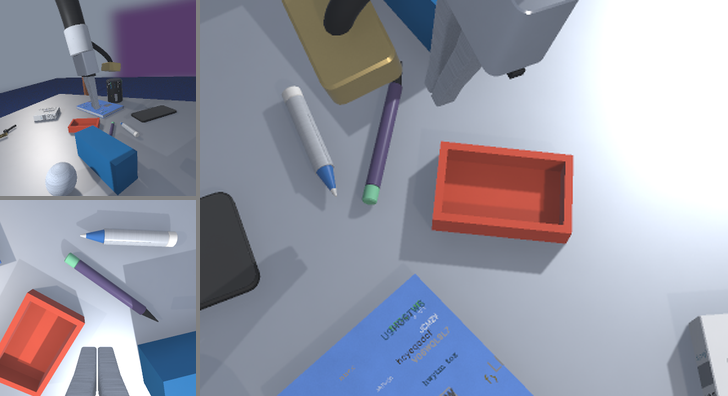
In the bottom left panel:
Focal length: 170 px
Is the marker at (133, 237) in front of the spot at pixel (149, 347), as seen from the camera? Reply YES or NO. YES.
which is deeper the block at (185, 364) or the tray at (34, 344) The tray.
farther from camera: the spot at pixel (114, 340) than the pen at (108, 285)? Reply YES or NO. YES.
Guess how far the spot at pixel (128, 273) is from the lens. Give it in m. 0.182 meters.
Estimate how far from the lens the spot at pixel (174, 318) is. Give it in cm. 20.0 centimeters.
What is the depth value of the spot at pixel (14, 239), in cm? 16.2 centimeters.
